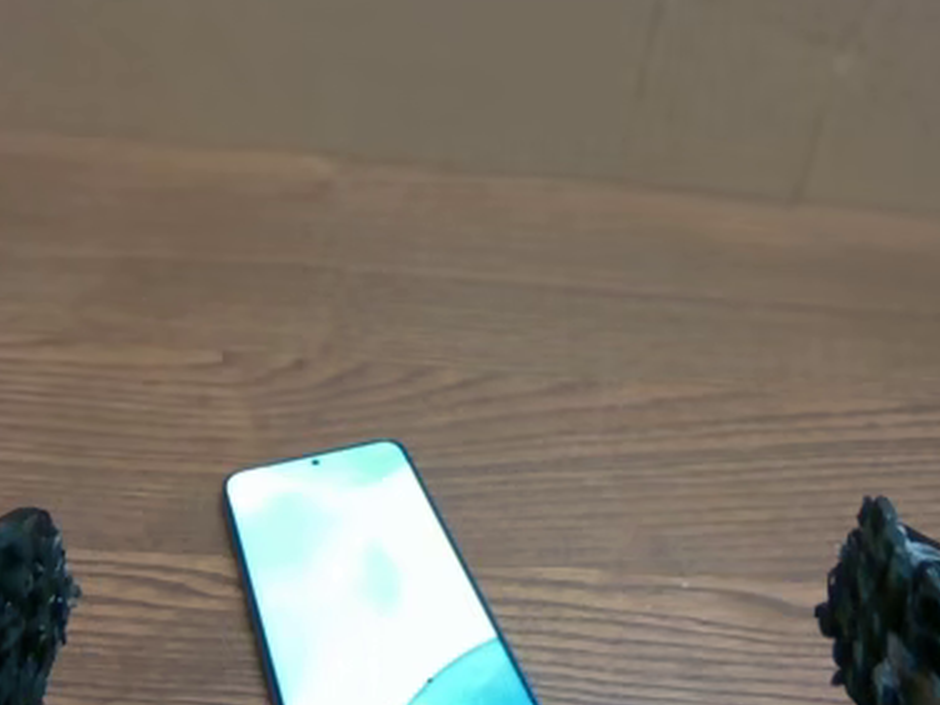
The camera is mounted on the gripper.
The lateral shift required before the jaws line up with the phone is 27 mm to the left.
In the wrist camera frame, the gripper points at the phone by going down.
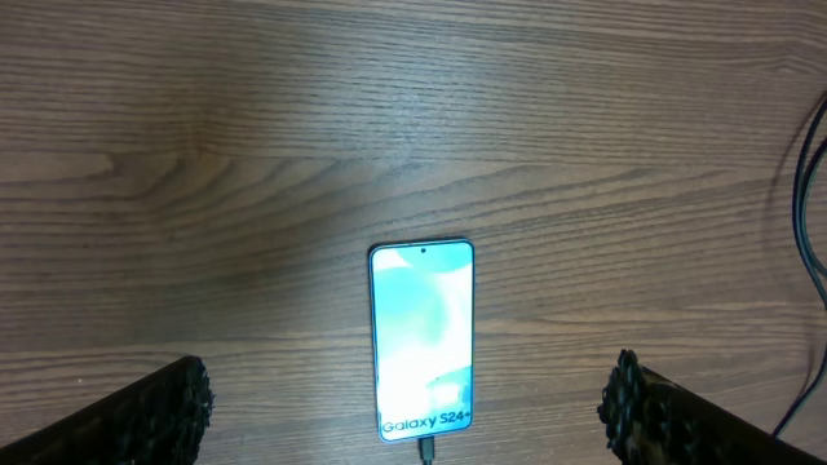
The lateral shift required before the jaws line up with the phone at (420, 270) is 4 mm to the right.
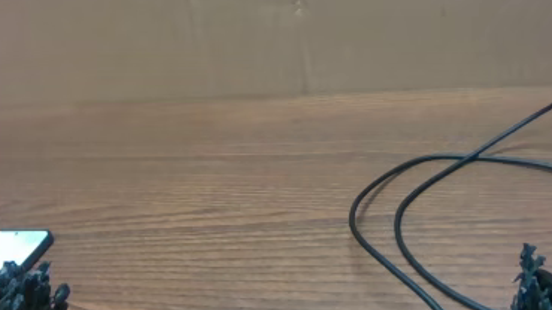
The lateral shift required before the jaws line up with the phone is 239 mm to the left.
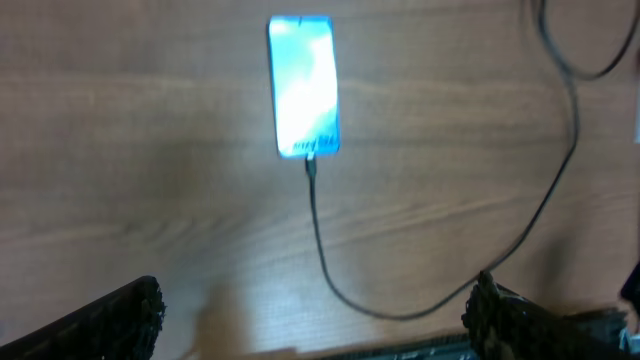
The lateral shift required before the jaws line up with the phone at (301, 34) is 22 mm to the left.
